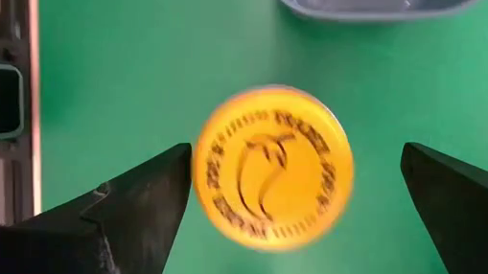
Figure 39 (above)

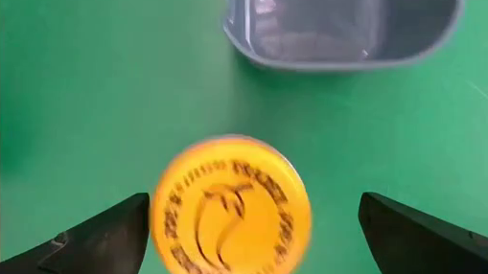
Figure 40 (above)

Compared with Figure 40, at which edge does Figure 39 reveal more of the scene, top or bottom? Bottom
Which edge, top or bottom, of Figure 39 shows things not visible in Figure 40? Bottom
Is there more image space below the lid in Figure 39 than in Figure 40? Yes
